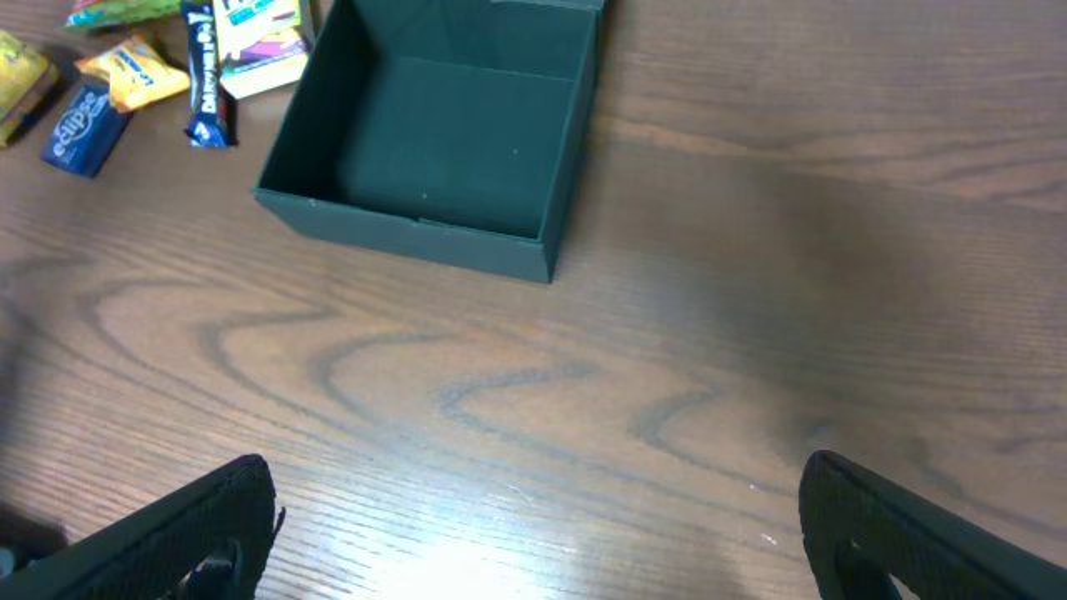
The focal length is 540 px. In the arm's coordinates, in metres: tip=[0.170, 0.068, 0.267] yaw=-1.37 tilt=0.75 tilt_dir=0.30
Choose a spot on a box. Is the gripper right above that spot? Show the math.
Box: pixel (424, 160)
Spot straight below the gripper: (567, 480)
Gap right in the picture ≈ -0.113 m
Gap up in the picture ≈ 0.243 m
Picture right, in the arm's axes = (cos(yaw), sin(yaw)) = (cos(-1.37), sin(-1.37)) = (0.199, -0.980)
Picture up, in the arm's axes = (-sin(yaw), cos(yaw)) = (0.980, 0.199)
Move = gap right × picture right + gap up × picture up = -0.113 × (0.199, -0.980) + 0.243 × (0.980, 0.199) = (0.216, 0.159) m
New position = tip + move = (0.170, 0.068) + (0.216, 0.159) = (0.386, 0.227) m
Length of the move = √(0.216² + 0.159²) = 0.268 m
Lined up (within 0.02 m)? 0.268 ≥ 0.02, so no
